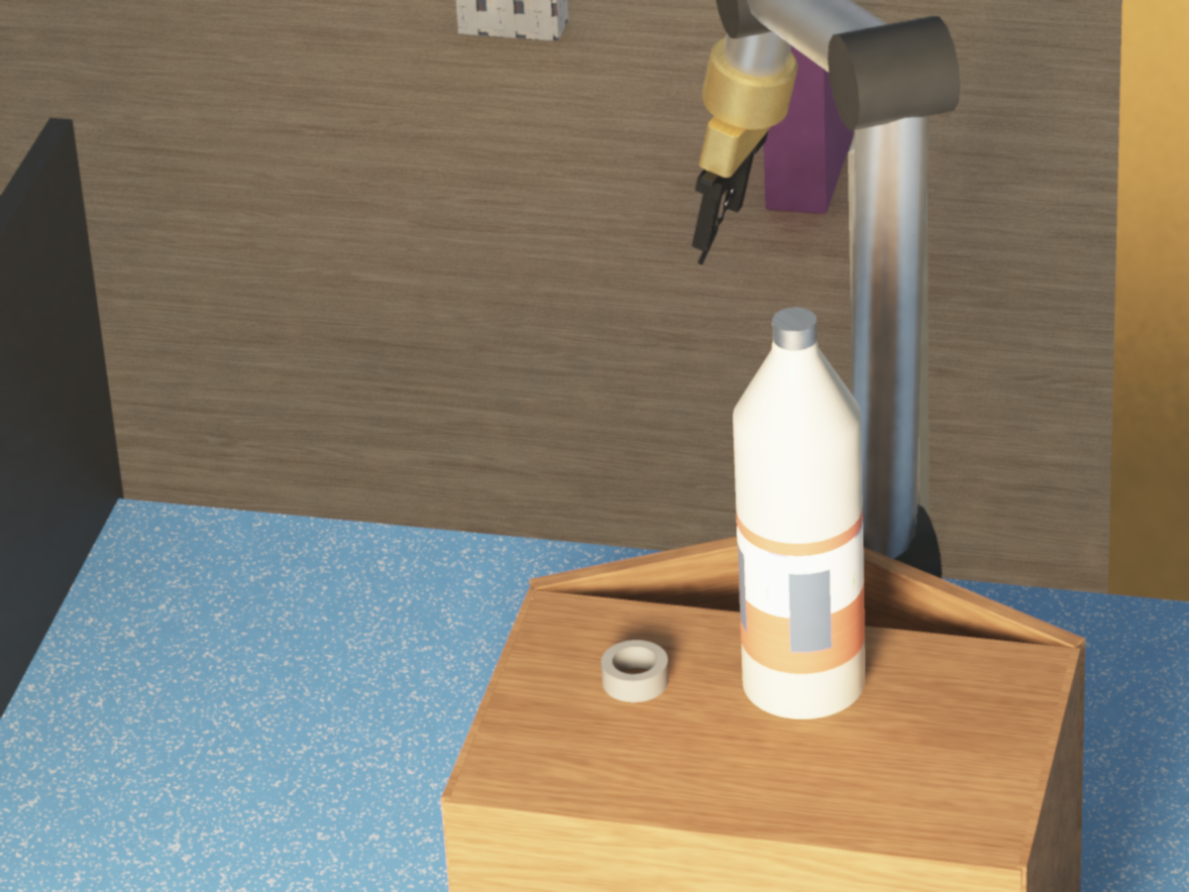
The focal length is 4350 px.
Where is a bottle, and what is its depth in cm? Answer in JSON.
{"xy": [800, 528], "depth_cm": 299.9}
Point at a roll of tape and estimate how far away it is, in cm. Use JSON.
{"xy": [634, 682], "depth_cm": 310.9}
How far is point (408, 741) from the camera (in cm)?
353.4
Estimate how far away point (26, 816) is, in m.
3.480
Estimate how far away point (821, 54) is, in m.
3.237
